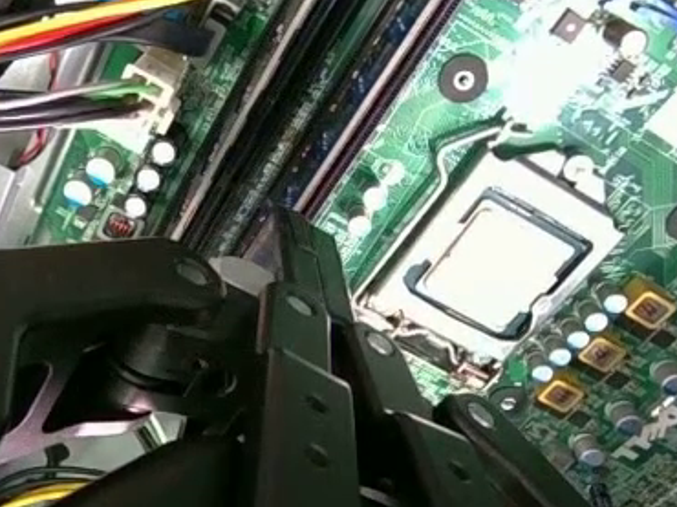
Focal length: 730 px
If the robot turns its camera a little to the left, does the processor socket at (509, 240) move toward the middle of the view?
no
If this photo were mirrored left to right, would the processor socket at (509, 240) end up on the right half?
no
